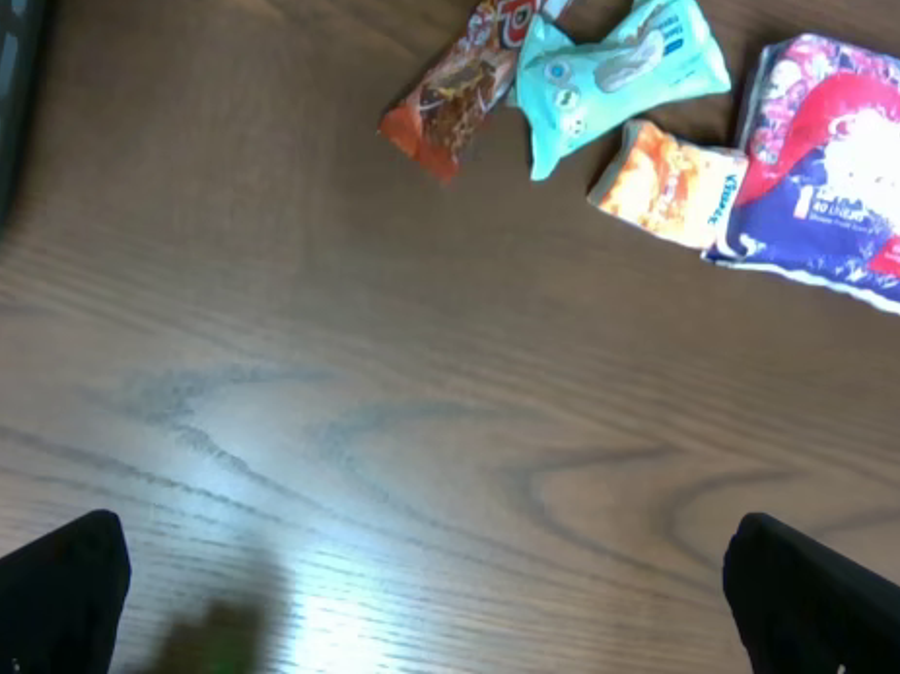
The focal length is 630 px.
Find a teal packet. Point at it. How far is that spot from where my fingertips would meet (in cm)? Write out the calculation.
Where the fingertips would meet: at (418, 548), depth ≈ 9.5 cm
Teal packet: at (586, 84), depth ≈ 31.8 cm
Ahead = object depth - fingertip depth = 31.8 - 9.5 = 22.3 cm
Right of the fingertips ≈ 8.3 cm
Down from the fingertips ≈ -15.6 cm
Distance = √(ahead² + right² + down²) = √(22.3² + 8.3² + (-15.6)²) = 28.5 cm
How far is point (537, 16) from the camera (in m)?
0.320
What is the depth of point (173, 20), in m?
0.327
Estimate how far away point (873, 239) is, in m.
0.328
